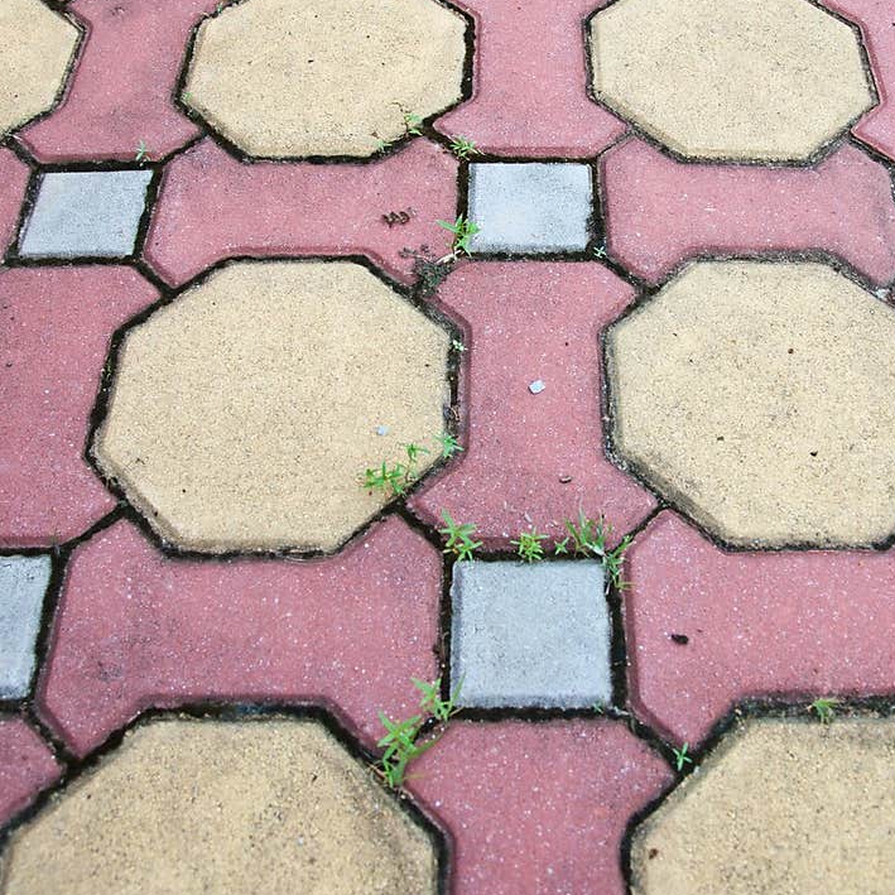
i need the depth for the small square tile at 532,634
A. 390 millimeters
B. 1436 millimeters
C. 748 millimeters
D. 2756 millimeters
C
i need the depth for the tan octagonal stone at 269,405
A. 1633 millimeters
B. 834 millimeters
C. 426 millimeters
B
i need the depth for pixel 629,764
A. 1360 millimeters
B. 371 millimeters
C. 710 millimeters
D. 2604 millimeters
C
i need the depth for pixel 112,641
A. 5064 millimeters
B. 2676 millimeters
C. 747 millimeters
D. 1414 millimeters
C
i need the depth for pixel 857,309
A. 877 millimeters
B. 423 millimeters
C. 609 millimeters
A
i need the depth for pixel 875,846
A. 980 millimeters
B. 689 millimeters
B
